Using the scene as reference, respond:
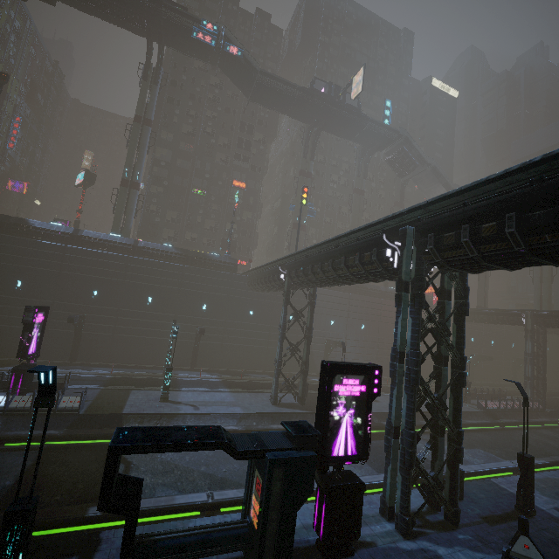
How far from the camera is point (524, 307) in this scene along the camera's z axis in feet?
200

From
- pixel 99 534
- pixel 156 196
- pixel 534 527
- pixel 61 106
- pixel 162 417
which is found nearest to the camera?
pixel 99 534

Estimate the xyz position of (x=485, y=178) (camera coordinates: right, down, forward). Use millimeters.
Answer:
(5962, -2924, 8102)

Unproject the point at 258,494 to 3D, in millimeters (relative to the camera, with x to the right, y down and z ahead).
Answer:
(-655, 6590, 8555)

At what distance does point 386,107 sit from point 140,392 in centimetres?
5374

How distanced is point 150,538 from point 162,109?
50.9m

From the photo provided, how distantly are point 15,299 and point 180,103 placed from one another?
36141mm

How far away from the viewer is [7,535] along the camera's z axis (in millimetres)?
6371

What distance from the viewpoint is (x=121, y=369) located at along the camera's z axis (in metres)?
28.6

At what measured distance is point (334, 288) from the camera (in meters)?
42.0

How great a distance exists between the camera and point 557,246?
7637mm

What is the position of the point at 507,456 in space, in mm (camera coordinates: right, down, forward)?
(17490, 13596, 21484)

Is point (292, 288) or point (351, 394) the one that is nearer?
point (351, 394)

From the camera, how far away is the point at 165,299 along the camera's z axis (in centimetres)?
3294

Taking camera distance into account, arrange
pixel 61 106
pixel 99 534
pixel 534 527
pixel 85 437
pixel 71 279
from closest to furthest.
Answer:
1. pixel 99 534
2. pixel 534 527
3. pixel 85 437
4. pixel 71 279
5. pixel 61 106

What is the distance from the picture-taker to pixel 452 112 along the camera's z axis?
69.1 meters

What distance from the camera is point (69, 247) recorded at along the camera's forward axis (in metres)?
29.7

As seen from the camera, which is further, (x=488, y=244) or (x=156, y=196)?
(x=156, y=196)

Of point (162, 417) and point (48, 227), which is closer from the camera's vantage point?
point (162, 417)

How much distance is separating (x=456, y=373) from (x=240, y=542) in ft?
33.1

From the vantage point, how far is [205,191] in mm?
44969

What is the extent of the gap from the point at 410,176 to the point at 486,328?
1257 inches

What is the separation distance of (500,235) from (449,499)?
10687mm
